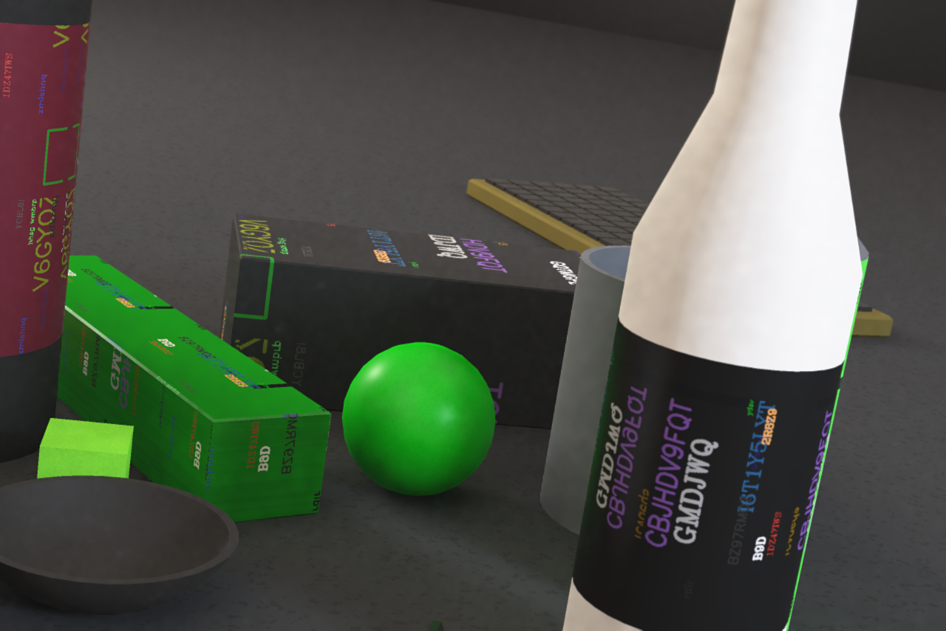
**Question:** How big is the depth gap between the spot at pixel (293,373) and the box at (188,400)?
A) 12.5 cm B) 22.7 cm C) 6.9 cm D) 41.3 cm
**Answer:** A) 12.5 cm

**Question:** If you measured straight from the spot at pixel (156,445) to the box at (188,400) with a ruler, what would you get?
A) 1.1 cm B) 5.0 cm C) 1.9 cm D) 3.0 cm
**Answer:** D) 3.0 cm

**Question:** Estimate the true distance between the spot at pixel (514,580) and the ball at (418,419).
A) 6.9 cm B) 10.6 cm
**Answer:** A) 6.9 cm

